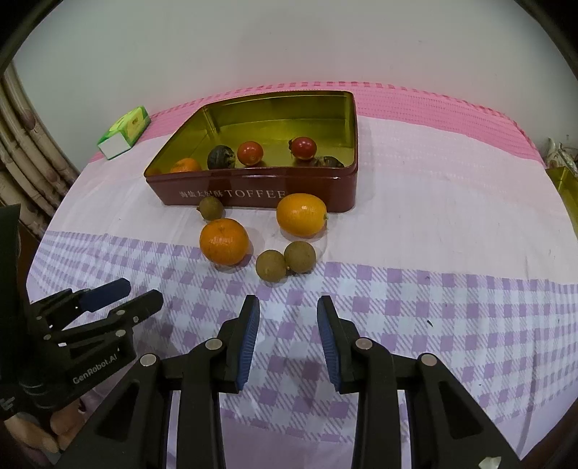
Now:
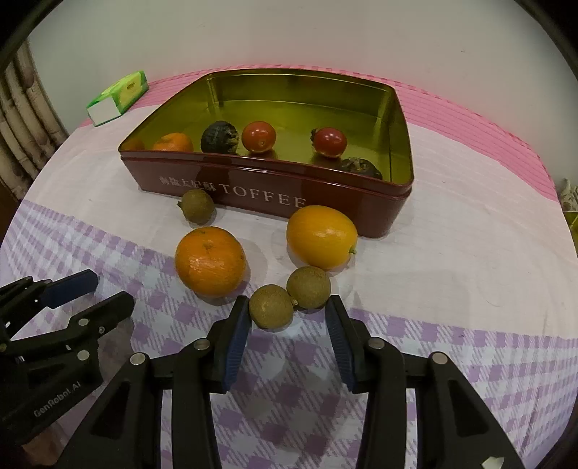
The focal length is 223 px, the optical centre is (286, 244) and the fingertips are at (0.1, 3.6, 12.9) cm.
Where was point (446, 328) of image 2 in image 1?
[410, 272]
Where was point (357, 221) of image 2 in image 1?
[327, 200]
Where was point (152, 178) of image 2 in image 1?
[173, 193]
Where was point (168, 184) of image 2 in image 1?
[186, 197]
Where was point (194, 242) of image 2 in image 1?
[211, 227]
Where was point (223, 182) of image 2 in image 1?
[227, 188]
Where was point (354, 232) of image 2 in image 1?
[324, 207]
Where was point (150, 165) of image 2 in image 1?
[171, 184]
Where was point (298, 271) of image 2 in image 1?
[289, 246]
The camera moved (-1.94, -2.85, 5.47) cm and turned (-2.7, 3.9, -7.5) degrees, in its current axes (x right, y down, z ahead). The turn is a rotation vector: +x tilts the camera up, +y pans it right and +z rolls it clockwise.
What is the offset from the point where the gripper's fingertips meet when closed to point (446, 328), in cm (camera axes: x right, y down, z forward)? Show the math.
In image 1: (410, 272)
Lens distortion: too large to triangulate
Depth ≈ 11.1 cm
Right of the camera ≈ 10.5 cm
Down from the camera ≈ 5.5 cm
Offset = (right, down, depth) − fingertips = (10.5, 5.5, 11.1) − (0.1, 3.6, 12.9) = (10.4, 1.9, -1.8) cm
Between the fingers? no
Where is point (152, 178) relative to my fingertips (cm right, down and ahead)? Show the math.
In image 1: (173, 193)
Lens distortion: too large to triangulate
Depth ≈ 15.7 cm
Right of the camera ≈ -11.3 cm
Down from the camera ≈ -5.6 cm
Offset = (right, down, depth) − fingertips = (-11.3, -5.6, 15.7) − (0.1, 3.6, 12.9) = (-11.4, -9.2, 2.8) cm
Between the fingers? no
